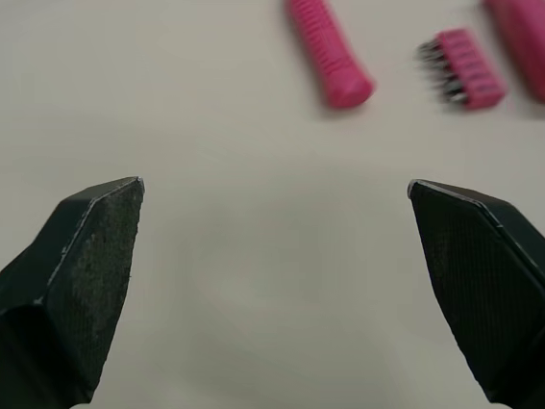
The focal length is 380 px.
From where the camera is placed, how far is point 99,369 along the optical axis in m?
0.07

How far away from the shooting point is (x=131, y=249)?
3.52 inches

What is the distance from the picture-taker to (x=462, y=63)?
7.50 inches

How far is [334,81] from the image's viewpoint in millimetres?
188

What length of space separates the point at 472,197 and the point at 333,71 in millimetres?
134

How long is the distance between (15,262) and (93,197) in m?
0.02

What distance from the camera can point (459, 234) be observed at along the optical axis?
2.97 inches

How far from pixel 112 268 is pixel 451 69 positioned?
192 mm

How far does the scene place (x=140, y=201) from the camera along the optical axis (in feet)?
0.32

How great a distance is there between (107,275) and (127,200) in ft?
0.07

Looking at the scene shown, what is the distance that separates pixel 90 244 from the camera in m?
0.07

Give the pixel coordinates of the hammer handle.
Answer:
(328,43)

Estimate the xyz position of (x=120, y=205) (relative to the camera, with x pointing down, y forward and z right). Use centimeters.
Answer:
(0.0, 8.2, -3.4)

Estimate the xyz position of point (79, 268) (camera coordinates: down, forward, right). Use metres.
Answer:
(0.011, 0.061, -0.032)

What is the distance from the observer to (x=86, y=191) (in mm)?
78
